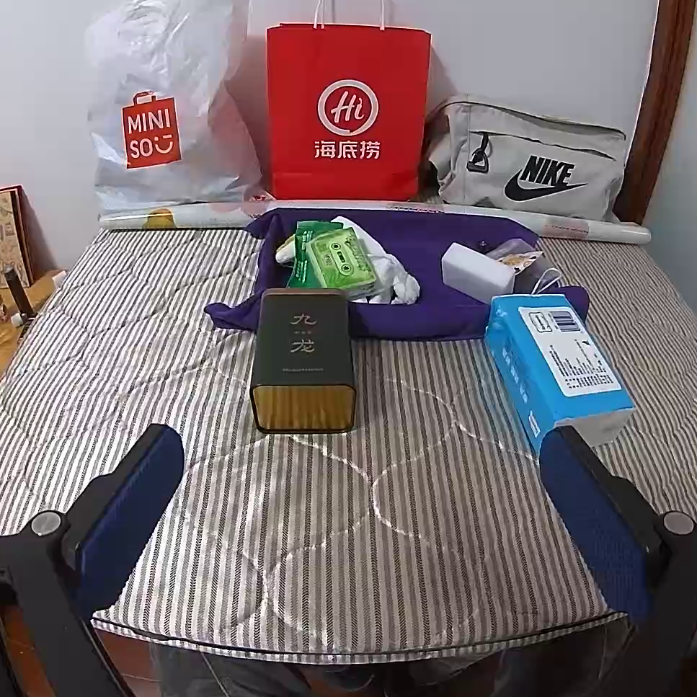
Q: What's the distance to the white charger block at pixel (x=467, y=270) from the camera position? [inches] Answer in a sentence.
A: The white charger block at pixel (x=467, y=270) lies at roughly 18.9 inches from the camera.
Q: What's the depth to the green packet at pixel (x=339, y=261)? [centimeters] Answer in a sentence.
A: The distance between the lens and the green packet at pixel (x=339, y=261) is 45.0 centimeters.
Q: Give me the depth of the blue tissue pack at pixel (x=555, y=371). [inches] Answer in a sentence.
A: The blue tissue pack at pixel (x=555, y=371) appears at a camera distance of 13.7 inches.
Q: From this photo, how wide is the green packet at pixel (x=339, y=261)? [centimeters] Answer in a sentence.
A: Width-wise, the green packet at pixel (x=339, y=261) comes in at 5.5 centimeters.
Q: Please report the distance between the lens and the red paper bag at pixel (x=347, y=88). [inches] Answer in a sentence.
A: The depth of the red paper bag at pixel (x=347, y=88) is 22.3 inches.
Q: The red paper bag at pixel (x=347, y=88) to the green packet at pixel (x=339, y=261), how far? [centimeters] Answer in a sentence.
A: From the red paper bag at pixel (x=347, y=88) to the green packet at pixel (x=339, y=261) it is 28.3 centimeters.
